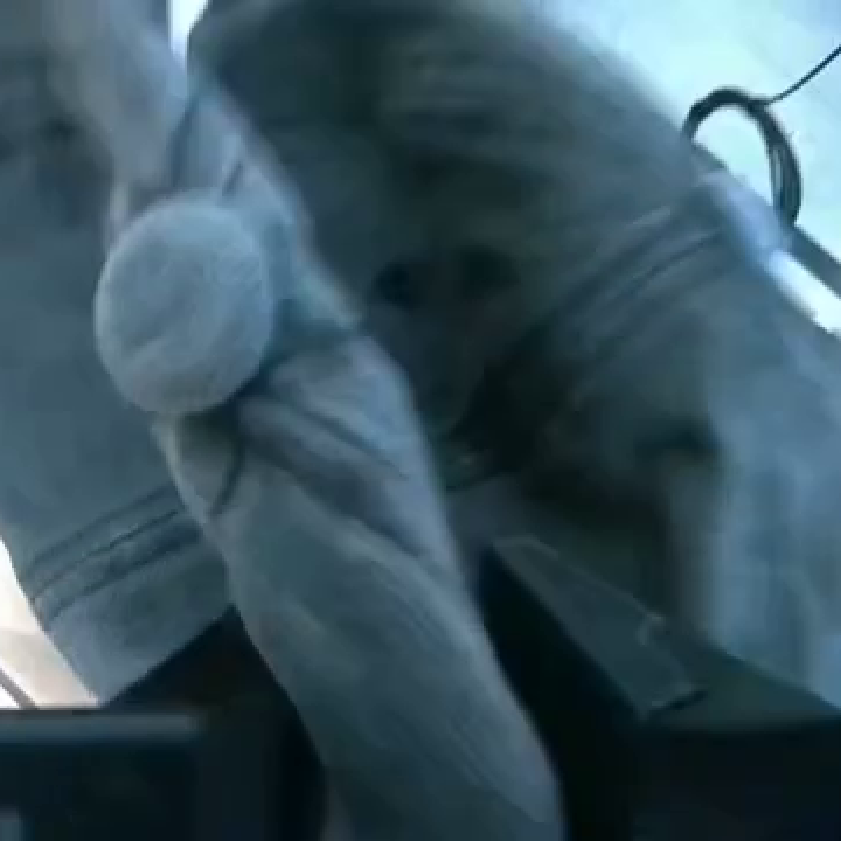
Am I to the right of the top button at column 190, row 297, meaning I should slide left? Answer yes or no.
yes
